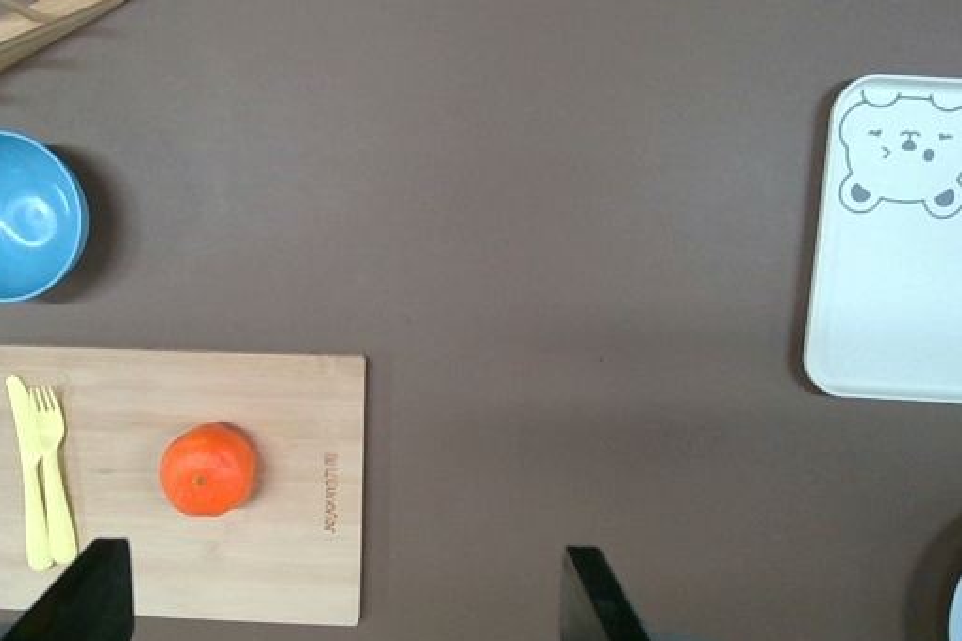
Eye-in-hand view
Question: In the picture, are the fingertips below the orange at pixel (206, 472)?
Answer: yes

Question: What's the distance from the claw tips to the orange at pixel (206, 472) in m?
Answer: roughly 0.435 m

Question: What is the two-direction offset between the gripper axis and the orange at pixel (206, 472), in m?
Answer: 0.138 m left; 0.101 m down

